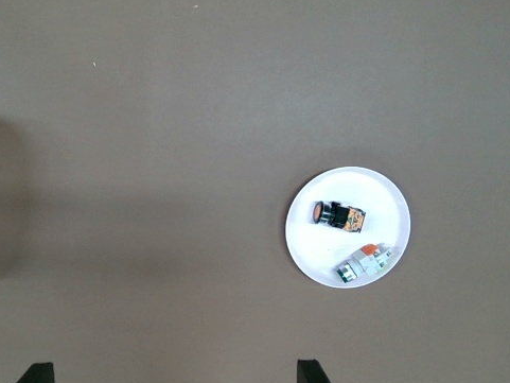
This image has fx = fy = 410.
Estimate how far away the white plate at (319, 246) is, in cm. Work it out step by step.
True span ≈ 18.4 cm
Edges: (285, 227), (409, 227)
Span in the image = 409 − 285 = 124 px
Distance from the camera = focal length × true span ÷ span in the image = 410 × 18.4 ÷ 124 = 60.8 cm
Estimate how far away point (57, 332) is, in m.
0.675
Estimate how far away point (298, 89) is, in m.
0.595
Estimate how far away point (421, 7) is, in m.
0.569
